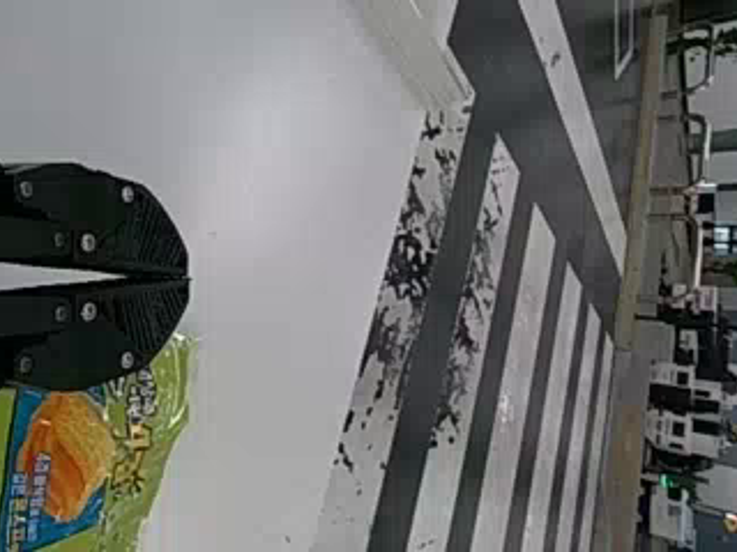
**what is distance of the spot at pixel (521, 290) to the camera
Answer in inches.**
Somewhere near 120.2in.

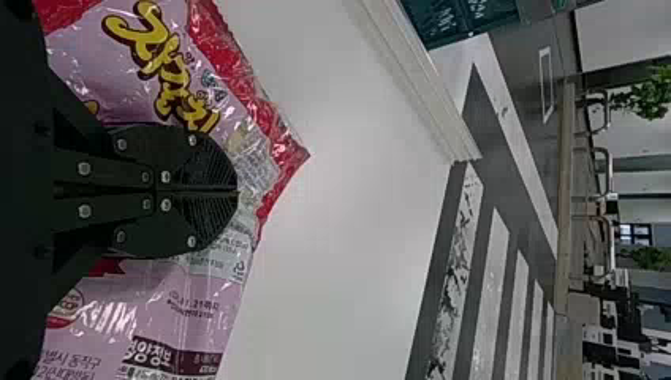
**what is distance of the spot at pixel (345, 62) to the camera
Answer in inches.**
Somewhere near 12.7in.

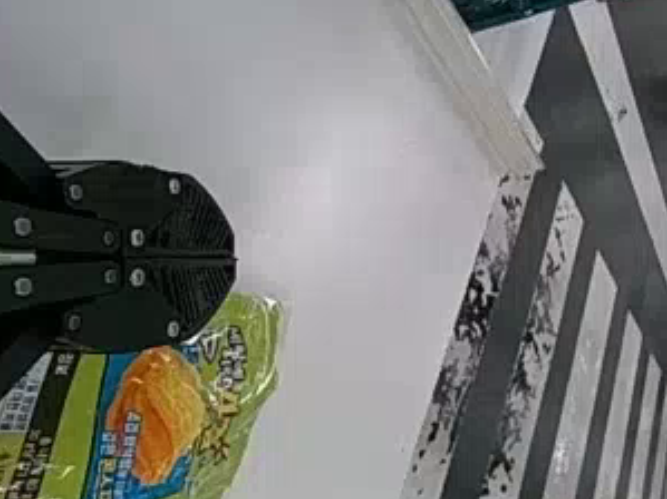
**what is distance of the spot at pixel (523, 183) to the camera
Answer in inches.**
Somewhere near 84.9in.

